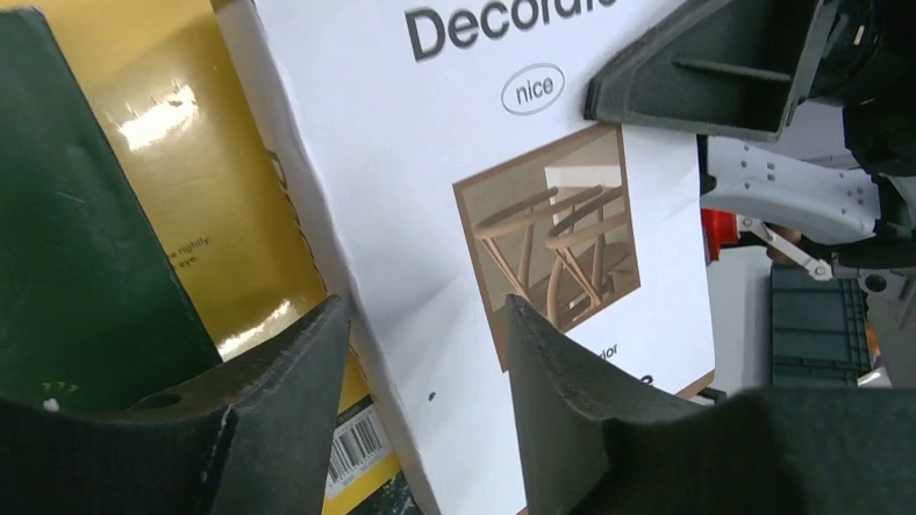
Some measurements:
Estimate how far the yellow book at (124,8) sits to the left or right of the gripper tips. -> Around 8.6cm left.
how far till the fingertips are even with the yellow book at (124,8) -> Close to 6.4cm.
Does the dark green book at (80,334) sit on the left-hand side of the gripper in this picture? Yes or no? -> yes
